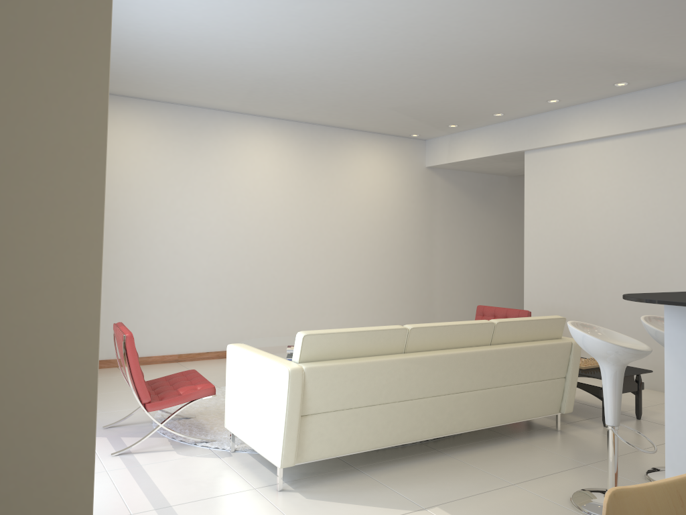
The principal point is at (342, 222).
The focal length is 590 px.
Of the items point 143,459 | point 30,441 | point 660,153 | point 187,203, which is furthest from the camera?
point 187,203

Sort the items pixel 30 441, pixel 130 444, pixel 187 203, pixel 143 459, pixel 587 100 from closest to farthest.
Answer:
pixel 30 441 < pixel 143 459 < pixel 130 444 < pixel 587 100 < pixel 187 203

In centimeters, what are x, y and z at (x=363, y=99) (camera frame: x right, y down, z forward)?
(24, -145, 702)

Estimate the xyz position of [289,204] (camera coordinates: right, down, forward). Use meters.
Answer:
(-0.73, -0.24, 8.16)

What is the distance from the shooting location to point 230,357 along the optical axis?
4.10 meters

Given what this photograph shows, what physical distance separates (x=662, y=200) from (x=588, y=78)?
1.52 metres

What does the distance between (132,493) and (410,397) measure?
5.76 ft

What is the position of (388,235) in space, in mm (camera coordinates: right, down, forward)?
(688, 191, 9019)

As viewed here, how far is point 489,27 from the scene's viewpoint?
472cm

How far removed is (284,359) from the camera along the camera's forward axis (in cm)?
356

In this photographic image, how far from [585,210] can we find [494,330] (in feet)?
11.2

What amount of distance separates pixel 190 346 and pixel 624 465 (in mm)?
5087

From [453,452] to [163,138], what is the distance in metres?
5.05

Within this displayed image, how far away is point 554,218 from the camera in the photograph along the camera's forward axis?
291 inches

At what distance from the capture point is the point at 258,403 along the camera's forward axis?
3.66 m

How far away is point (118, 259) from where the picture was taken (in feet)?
22.8

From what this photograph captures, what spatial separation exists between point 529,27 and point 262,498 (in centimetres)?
389

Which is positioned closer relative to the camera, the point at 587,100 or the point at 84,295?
the point at 84,295

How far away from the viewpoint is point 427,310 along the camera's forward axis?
9.38m

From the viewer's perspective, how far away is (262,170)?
26.1 feet

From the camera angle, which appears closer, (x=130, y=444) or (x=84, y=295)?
(x=84, y=295)

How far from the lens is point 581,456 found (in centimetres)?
414

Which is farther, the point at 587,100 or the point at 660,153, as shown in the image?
the point at 587,100
